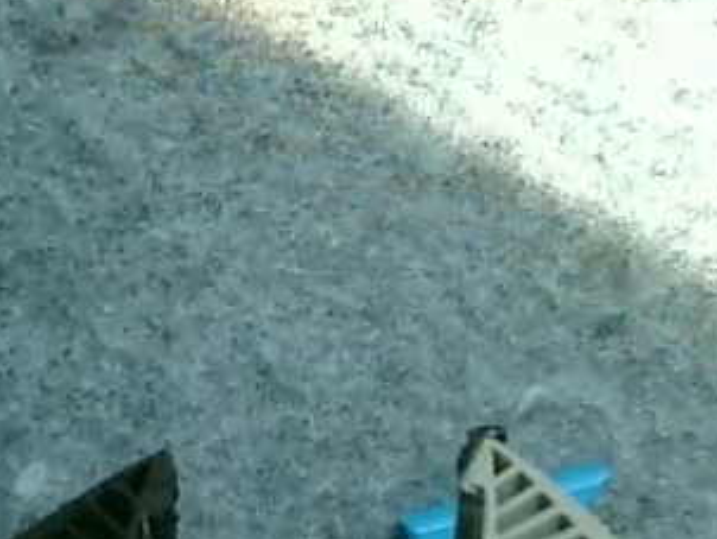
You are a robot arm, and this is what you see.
<question>Estimate the camera's range to the surface at 492,79. Report lengths in centimetres.</question>
<answer>18.1 cm.</answer>
<question>how far the surface at 525,293 from the surface at 492,79
Report lengths in centimetres.</question>
<answer>3.5 cm.</answer>
<question>How far away from the viewer does the surface at 582,400 sit? Report lengths in centimetres.</question>
<answer>18.2 cm.</answer>
<question>Camera distance of the surface at 597,487? Report lengths in centimetres.</question>
<answer>17.3 cm.</answer>
